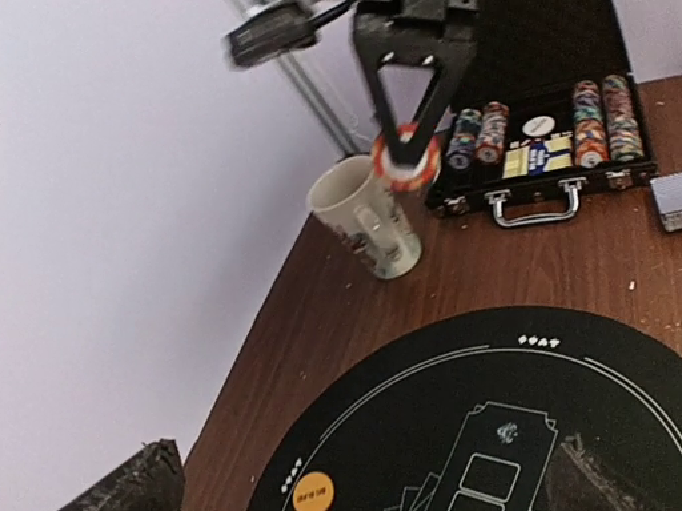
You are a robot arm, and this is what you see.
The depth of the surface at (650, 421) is 275 mm.
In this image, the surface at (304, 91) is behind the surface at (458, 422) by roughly 447 mm.
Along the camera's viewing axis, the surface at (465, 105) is 672 mm out.
